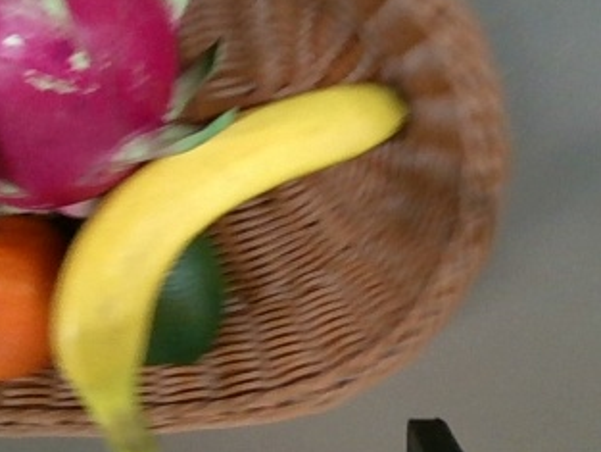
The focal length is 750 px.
Prompt: How far is the banana at <181, 204> away from the dragon fruit at <52, 54>? Answer in a sentence.
Response: The segment joining the banana at <181, 204> and the dragon fruit at <52, 54> has a length of 7.9 centimetres.

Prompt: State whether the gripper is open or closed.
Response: Can't tell from this view

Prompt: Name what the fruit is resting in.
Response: A brown wicker basket

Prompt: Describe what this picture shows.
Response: A brown wicker basket on a plain grey surface holds a banana, a dragon fruit, an orange fruit and a dark green fruit, with a small black object at the bottom edge.

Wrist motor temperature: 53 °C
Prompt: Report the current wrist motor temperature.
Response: 53 °C

